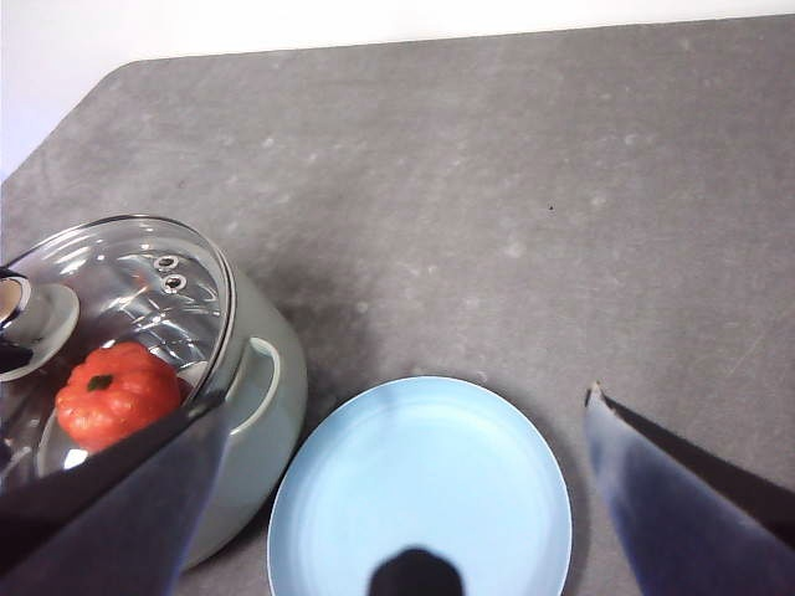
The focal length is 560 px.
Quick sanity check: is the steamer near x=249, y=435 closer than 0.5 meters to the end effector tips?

Yep

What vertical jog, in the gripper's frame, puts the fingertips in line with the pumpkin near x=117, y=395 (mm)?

It's 125 millimeters down.

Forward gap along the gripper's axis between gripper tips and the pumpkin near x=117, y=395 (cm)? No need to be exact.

The pumpkin near x=117, y=395: 21 centimeters.

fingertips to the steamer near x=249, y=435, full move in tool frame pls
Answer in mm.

Move the gripper 90 millimeters to the left, 118 millimeters down and 156 millimeters forward.

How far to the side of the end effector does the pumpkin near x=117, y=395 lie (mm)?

My estimate is 193 millimeters to the left.

